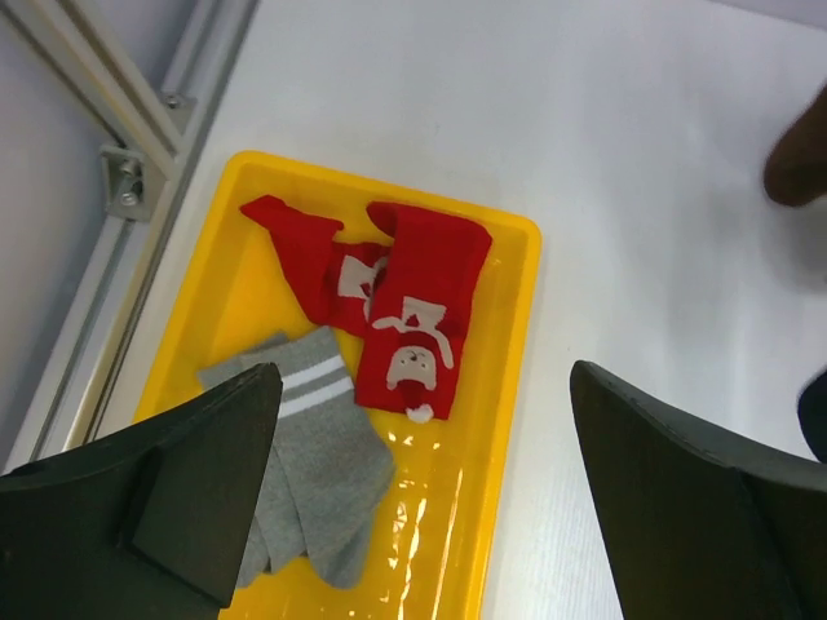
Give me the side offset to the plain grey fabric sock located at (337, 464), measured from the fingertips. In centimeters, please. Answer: 6.1 cm to the left or so.
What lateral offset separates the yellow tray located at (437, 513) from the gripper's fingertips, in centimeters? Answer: I'd say 1.2 cm to the right.
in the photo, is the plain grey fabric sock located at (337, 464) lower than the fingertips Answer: Yes.
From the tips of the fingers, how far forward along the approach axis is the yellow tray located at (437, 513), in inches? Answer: Something like 1.8 in.
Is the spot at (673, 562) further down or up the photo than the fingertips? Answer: In the photo, the spot at (673, 562) appears further down.
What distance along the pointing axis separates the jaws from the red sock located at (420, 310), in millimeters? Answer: 178 mm forward.
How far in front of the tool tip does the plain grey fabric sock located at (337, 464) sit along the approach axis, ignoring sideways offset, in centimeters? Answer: That'd be 6.8 cm.
